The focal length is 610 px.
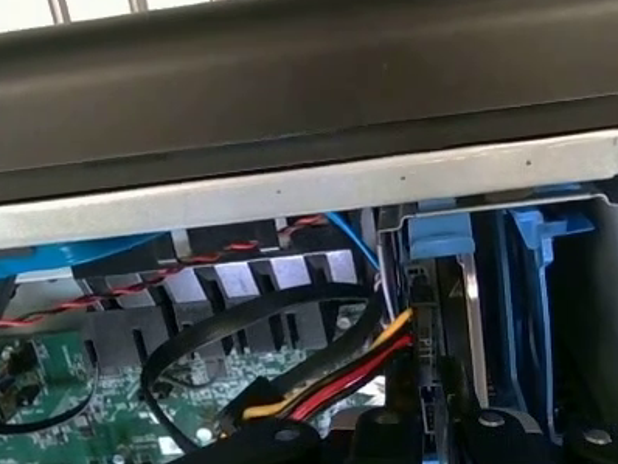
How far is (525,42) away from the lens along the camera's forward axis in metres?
0.121

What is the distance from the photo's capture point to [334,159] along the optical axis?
13.6 cm

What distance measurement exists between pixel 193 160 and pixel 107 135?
19mm

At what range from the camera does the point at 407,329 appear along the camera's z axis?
150mm

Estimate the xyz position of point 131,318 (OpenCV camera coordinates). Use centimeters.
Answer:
(-6.7, 3.3, 24.4)

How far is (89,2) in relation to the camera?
11.94 inches

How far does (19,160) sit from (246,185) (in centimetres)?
5.1

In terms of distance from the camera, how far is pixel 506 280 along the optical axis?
0.194 metres

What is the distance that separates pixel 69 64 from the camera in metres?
0.139

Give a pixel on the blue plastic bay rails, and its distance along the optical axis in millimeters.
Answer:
(505,255), 192 millimeters

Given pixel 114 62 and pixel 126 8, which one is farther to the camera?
pixel 126 8

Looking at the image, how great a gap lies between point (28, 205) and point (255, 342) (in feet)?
0.367

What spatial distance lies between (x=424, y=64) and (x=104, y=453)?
1.053 ft

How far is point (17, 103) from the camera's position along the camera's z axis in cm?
14.2

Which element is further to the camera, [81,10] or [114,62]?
[81,10]

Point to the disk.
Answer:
(438,441)

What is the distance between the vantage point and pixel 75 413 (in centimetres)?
34.5

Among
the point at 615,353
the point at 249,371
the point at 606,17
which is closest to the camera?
the point at 606,17

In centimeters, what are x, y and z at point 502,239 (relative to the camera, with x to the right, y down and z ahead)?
(6.2, 0.3, 19.0)
